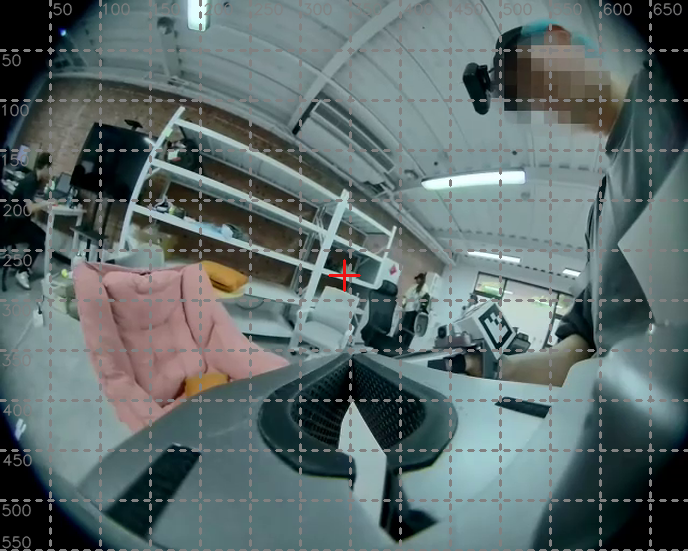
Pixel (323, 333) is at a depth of 1.68 metres.
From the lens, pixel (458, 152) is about 1.48 metres away.
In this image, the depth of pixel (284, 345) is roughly 1.81 metres.
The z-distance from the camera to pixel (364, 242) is 3.06 metres.
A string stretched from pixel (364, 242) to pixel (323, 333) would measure 1.95 metres.
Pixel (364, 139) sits 1.68 metres from the camera.
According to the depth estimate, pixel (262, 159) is 1.26 metres from the camera.
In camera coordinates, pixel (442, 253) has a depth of 4.34 metres.
